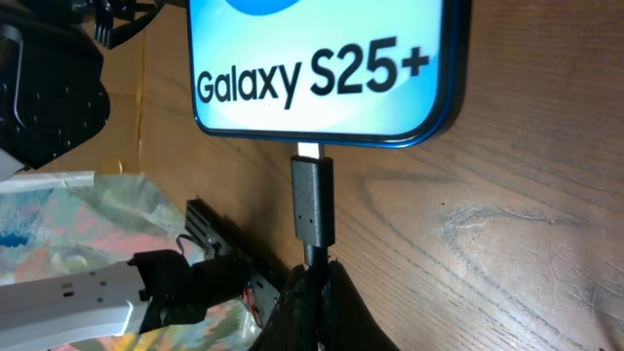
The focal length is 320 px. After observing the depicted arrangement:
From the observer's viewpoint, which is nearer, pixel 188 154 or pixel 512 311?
pixel 512 311

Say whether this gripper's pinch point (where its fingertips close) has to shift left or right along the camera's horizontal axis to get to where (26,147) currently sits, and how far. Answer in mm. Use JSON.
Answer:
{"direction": "left", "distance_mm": 161}

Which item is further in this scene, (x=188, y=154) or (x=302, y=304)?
(x=188, y=154)

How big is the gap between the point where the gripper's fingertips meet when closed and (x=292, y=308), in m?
0.026

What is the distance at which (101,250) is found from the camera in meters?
0.871

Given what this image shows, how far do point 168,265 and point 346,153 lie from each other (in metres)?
0.250

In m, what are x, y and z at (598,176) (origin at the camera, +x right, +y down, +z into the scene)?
(0.176, 0.002, 0.191)

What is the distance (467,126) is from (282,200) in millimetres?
241

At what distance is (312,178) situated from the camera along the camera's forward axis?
3.42 inches

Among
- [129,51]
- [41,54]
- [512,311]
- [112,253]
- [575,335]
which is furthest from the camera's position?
[112,253]

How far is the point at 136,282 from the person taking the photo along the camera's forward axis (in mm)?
348

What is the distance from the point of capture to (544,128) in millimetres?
208

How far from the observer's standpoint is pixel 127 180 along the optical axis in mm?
843

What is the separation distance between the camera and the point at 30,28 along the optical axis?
16.7cm

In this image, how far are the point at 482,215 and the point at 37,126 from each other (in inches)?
11.68

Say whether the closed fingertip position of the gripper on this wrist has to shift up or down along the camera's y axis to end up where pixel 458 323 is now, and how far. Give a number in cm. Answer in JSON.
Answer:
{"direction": "down", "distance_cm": 8.7}

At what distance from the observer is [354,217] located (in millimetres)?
327

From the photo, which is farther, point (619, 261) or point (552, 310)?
point (552, 310)

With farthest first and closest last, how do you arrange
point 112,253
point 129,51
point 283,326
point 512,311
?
point 112,253, point 129,51, point 512,311, point 283,326

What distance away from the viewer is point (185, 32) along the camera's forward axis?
574mm

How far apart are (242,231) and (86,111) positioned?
1.059 feet

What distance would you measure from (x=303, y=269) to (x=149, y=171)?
79.4cm

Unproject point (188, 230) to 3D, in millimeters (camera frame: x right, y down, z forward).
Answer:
(-225, 106, 591)

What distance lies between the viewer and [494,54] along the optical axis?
226mm

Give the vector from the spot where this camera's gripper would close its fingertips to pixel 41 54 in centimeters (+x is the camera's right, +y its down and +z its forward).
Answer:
(-14.3, -9.9, 7.3)

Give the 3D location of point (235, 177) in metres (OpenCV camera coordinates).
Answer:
(-0.113, 0.006, 0.489)

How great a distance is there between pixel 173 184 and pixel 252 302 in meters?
0.361
